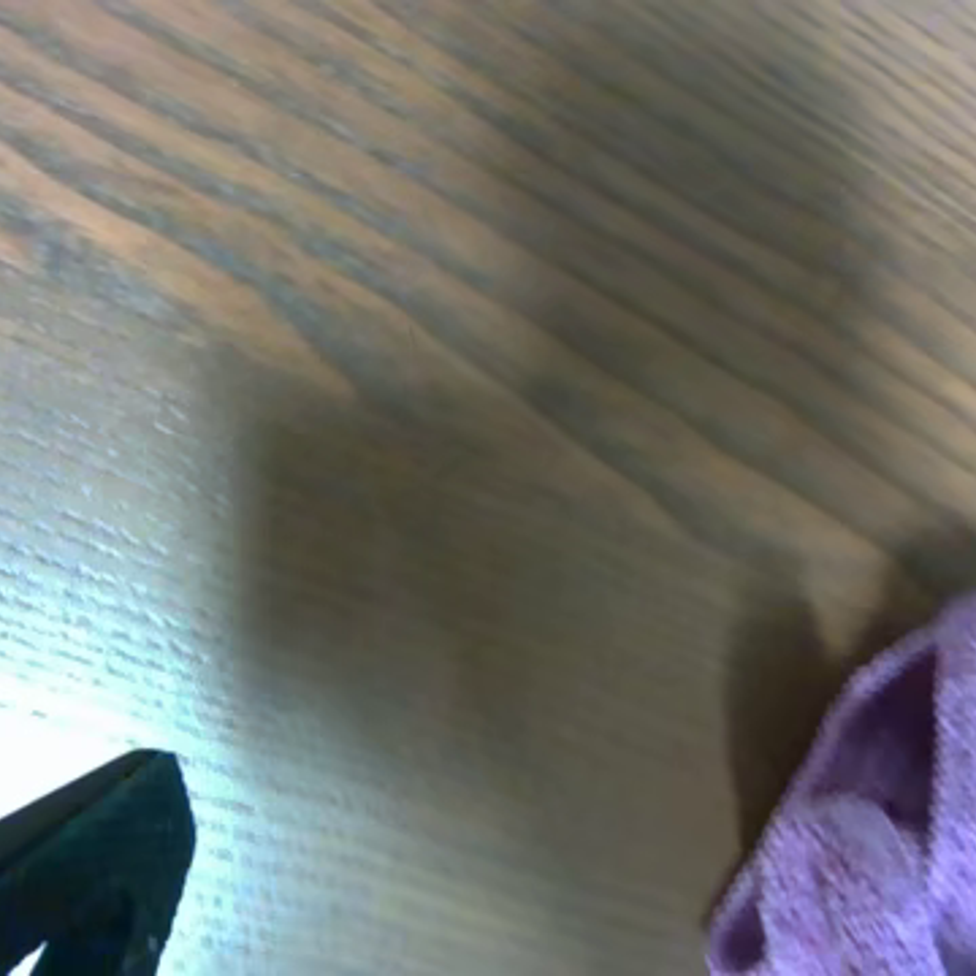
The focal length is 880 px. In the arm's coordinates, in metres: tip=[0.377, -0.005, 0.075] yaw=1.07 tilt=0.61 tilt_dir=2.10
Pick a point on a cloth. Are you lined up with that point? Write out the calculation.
Cloth: at (866, 890)
Going straight down, the gripper lands at: (438, 679)
Gap right in the picture ≈ 0.074 m
Gap up in the picture ≈ -0.037 m
Picture right, in the arm's axes = (cos(yaw), sin(yaw)) = (cos(1.07), sin(1.07)) = (0.480, 0.877)
Picture up, in the arm's axes = (-sin(yaw), cos(yaw)) = (-0.877, 0.480)
Move = gap right · picture right + gap up · picture up = 0.074 · (0.480, 0.877) + (-0.037) · (-0.877, 0.480) = (0.068, 0.047) m
Target = tip + move = (0.377, -0.005) + (0.068, 0.047) = (0.445, 0.042) m
Length of the move = √(0.068² + 0.047²) = 0.083 m
Lined up (within 0.02 m)? 0.083 ≥ 0.02, so no
